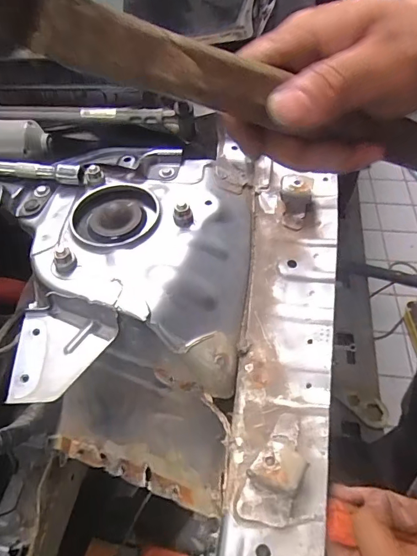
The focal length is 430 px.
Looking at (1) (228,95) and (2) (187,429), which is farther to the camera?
(2) (187,429)

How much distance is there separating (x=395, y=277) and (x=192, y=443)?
1465 mm

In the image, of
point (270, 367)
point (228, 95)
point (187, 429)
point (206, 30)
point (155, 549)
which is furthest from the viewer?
point (155, 549)

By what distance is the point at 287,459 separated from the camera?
332mm

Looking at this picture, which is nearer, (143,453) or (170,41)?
(170,41)

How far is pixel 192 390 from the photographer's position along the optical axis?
39.5cm

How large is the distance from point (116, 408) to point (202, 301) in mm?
176

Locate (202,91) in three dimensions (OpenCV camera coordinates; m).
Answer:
(-0.002, -0.077, 0.168)

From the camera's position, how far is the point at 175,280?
381 mm

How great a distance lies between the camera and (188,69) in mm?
159

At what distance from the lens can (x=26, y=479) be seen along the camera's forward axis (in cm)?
60.1

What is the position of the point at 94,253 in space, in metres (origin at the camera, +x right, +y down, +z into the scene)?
(-0.108, -0.025, 0.403)

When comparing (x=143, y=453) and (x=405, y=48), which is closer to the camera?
(x=405, y=48)

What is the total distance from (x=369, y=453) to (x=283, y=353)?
912 millimetres

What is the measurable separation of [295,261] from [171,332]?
0.496 ft

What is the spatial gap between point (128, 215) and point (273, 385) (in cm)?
20.6

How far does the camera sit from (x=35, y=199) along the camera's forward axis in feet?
1.463

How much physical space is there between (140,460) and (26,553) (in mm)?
201

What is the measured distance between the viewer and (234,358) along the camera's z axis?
1.287 feet

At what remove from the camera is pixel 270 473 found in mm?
328

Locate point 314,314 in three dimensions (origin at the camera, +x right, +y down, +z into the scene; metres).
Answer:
(0.098, 0.031, 0.413)

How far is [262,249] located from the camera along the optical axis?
0.450 m

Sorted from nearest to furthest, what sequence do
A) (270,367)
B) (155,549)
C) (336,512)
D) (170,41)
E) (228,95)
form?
(170,41) → (228,95) → (336,512) → (270,367) → (155,549)
